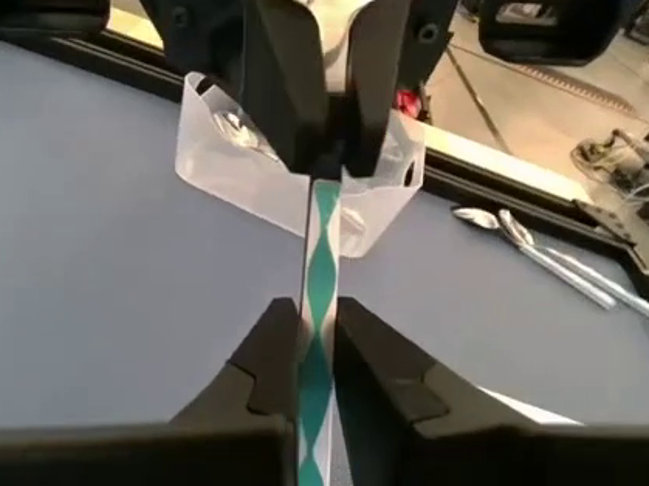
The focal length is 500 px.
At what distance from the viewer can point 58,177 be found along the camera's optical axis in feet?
1.165

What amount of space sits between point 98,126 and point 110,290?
0.625 feet

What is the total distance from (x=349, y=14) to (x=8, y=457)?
93mm

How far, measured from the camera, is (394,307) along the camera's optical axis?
0.400 m

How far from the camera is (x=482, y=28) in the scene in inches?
6.60

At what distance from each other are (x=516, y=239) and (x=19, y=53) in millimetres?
532

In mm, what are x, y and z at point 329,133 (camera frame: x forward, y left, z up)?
(95, -1, 20)

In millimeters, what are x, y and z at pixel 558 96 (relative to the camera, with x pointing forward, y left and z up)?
(4580, -1976, 1251)

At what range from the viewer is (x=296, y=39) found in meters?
0.097

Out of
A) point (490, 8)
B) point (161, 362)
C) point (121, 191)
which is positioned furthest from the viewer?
point (121, 191)

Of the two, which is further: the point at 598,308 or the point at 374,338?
the point at 598,308

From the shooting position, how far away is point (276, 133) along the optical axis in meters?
0.103

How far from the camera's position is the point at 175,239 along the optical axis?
14.05 inches

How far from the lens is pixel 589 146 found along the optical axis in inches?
146.87

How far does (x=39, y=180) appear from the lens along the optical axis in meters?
0.345

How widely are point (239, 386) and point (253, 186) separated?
1.109 feet

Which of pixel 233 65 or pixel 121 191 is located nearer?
pixel 233 65

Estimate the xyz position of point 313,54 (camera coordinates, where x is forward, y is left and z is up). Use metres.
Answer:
(0.097, 0.002, 0.036)

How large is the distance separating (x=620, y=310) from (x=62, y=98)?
1.876 ft

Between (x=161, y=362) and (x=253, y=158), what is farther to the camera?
(x=253, y=158)

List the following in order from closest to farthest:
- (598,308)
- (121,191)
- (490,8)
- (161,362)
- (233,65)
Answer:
1. (233,65)
2. (490,8)
3. (161,362)
4. (121,191)
5. (598,308)

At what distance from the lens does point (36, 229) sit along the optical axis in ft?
1.021

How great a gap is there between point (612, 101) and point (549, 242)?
4.951 metres
